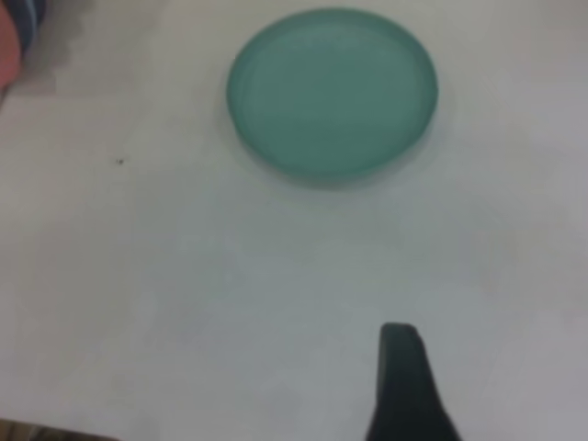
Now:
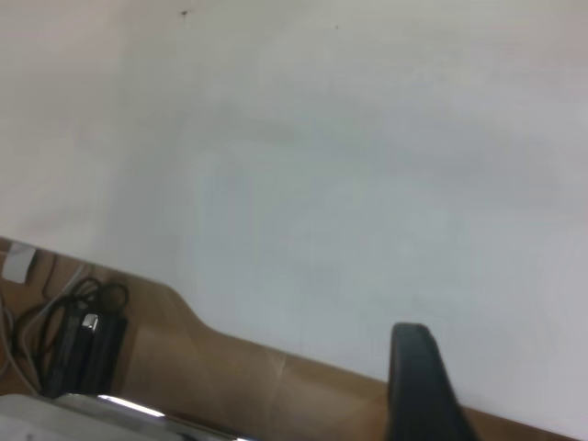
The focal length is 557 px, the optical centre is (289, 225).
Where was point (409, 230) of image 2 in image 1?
[359, 347]
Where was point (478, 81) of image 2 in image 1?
[404, 195]
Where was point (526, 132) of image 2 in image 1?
[456, 238]
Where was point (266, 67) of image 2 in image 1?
[204, 201]
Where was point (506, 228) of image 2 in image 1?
[452, 335]
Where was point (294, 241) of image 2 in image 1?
[245, 373]
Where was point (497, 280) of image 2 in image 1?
[452, 390]
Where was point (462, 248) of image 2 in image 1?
hidden
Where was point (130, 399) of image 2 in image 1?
out of view
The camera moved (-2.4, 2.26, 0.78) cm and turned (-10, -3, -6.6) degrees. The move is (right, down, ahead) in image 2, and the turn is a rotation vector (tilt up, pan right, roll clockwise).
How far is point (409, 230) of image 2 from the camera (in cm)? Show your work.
Same point in image 1: (359, 347)
Lens distortion: small
Corrected for the turn = (359, 347) rotated by (10, 3, 6.6) degrees = (378, 257)
Parallax in x = 378 - 409 = -31 px
Pixels from centre = 378 - 289 = 89 px
Depth = (focal length * move right - pixels from centre * move ahead) / parallax = (557 * (-2.4) - 89 * 0.78) / (-31) = (-1336.8 - 69.42) / (-31) = -1406.22 / (-31) = 45.4 cm
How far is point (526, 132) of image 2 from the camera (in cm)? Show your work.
Same point in image 1: (456, 238)
Lens distortion: small
Corrected for the turn = (456, 238) rotated by (10, 3, 6.6) degrees = (493, 161)
Parallax in x = 493 - 526 = -33 px
Pixels from centre = 493 - 289 = 204 px
Depth = (focal length * move right - pixels from centre * move ahead) / parallax = (557 * (-2.4) - 204 * 0.78) / (-33) = (-1336.8 - 159.12) / (-33) = -1495.92 / (-33) = 45.3 cm
